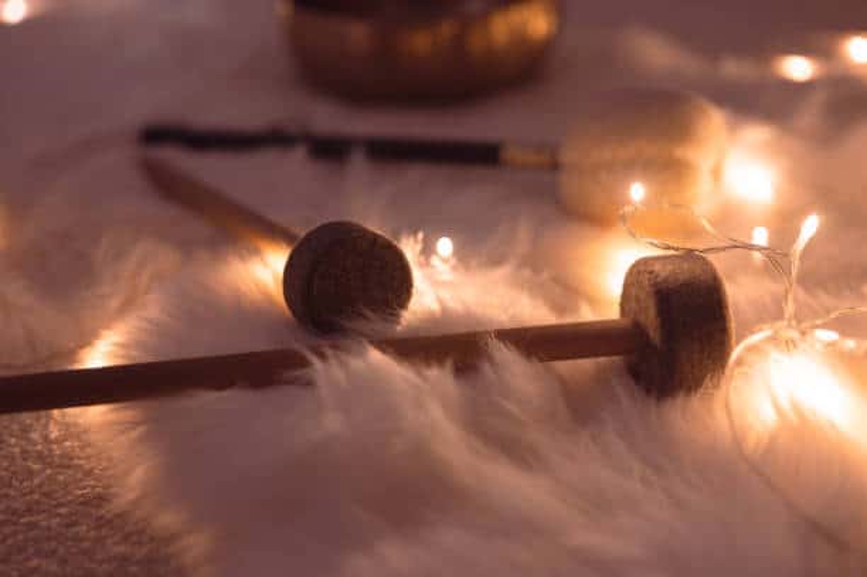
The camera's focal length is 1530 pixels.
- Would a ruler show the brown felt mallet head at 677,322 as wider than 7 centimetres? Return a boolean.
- false
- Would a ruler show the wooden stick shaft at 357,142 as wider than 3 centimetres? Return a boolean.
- false
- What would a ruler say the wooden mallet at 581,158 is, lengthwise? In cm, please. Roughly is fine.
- 24 centimetres
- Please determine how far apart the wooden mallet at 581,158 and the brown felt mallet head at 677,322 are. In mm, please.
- 151 millimetres
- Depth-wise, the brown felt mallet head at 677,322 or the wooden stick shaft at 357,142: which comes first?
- the brown felt mallet head
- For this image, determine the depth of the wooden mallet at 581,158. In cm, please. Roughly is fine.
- 64 centimetres
